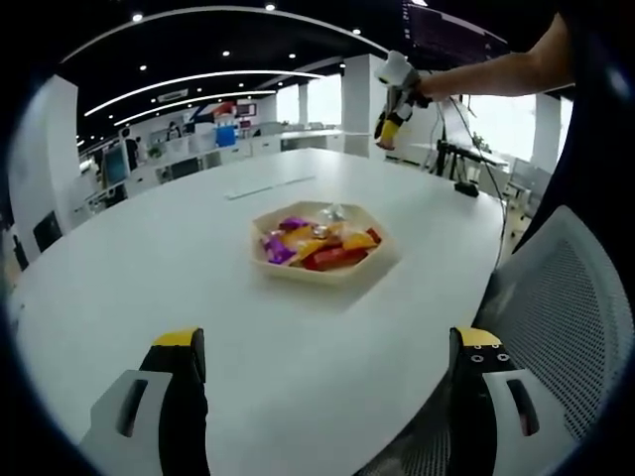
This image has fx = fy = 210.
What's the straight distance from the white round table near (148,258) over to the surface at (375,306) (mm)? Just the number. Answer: 402
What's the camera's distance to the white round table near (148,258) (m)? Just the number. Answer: 0.293
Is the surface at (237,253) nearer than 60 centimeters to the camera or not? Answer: yes
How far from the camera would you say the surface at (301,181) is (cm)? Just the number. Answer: 63.8
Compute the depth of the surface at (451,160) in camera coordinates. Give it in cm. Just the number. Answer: 117.5
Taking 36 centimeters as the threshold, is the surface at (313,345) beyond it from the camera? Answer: no
